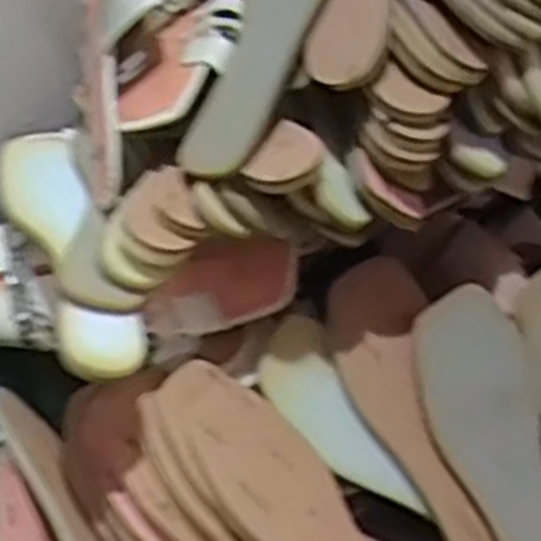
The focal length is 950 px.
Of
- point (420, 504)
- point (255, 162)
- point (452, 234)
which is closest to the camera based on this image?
point (255, 162)

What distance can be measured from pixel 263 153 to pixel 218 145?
3.0 cm

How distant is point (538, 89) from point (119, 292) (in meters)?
0.304

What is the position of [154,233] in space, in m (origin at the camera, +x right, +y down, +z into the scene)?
(-0.073, -0.023, 0.594)

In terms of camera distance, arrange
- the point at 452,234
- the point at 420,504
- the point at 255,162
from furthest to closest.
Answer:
the point at 452,234
the point at 420,504
the point at 255,162

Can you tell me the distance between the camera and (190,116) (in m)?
0.631

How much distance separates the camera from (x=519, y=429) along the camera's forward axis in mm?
671

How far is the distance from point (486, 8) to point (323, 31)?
105 mm

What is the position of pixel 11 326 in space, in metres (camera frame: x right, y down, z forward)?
(-0.183, 0.040, 0.666)

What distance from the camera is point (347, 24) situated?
0.608 metres

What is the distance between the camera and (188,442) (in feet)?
1.987

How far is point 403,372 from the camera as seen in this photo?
2.188ft

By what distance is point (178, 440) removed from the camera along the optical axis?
60.8 cm

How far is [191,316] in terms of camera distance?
67.3cm

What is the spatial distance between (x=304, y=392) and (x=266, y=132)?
7.37 inches

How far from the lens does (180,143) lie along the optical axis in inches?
24.67

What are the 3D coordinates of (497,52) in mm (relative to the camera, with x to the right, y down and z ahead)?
(149, -143, 619)

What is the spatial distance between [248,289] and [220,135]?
4.65 inches

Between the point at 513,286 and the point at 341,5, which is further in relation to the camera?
the point at 513,286

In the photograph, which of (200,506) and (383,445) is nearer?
(200,506)

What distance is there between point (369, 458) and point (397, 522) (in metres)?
0.047

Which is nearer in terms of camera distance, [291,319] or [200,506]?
[200,506]

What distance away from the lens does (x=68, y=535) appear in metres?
0.606
